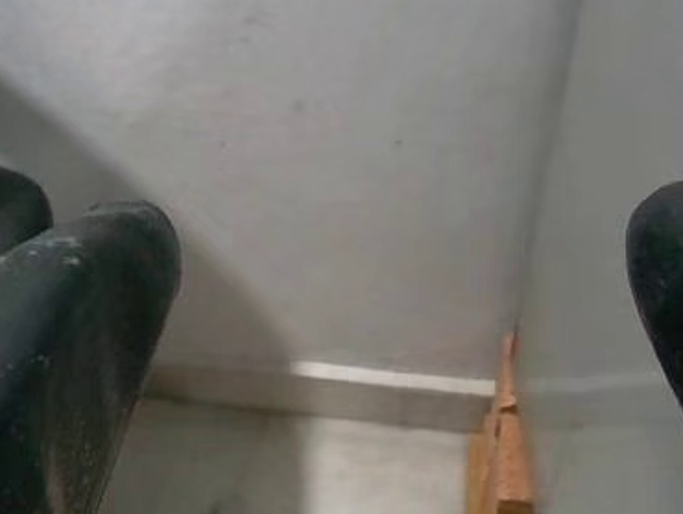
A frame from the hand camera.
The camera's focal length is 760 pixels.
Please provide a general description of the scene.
The view shows plain, pale grey surfaces with a ledge-like strip running across the lower part and a shadow falling on the left. A narrow orange-brown piece stands at the lower right, next to a smooth grey panel. Dark, rounded gripper fingers extend into view from both sides.
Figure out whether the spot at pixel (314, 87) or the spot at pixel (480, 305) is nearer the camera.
the spot at pixel (314, 87)
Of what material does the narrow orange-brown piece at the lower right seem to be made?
It seems to be made of wood.
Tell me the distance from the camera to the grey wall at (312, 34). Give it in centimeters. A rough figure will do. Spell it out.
sixty-three centimetres
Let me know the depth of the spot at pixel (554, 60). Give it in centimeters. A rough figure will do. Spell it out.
sixty-one centimetres
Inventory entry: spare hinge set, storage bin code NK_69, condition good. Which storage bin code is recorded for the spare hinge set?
NK_69
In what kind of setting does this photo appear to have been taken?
Indoors, beside plain grey surfaces
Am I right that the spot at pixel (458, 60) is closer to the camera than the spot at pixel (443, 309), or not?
yes
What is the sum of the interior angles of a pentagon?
The interior angles of a pentagon sum to 540 degrees.
